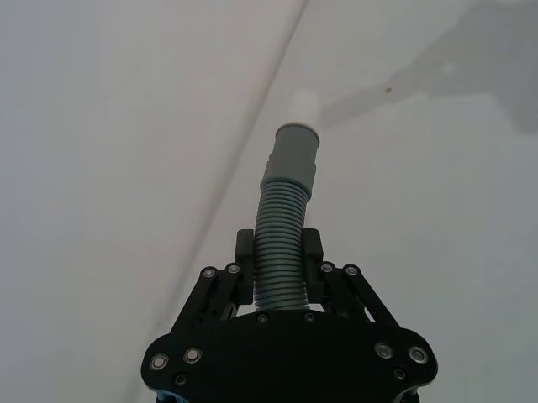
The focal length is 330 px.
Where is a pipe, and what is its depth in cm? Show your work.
Position in the image: (282, 214)
Endpoints: (256, 216), (304, 218)
Size in pixels = √((304 - 256)² + (218 - 216)²) = 48 px
Real size ≈ 2.3 cm
Distance from the camera = focal length × real size / size in pixels = 330 × 2.3 / 48 = 15.8 cm
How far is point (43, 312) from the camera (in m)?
0.299
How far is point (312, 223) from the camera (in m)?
0.259
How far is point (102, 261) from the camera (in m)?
0.321
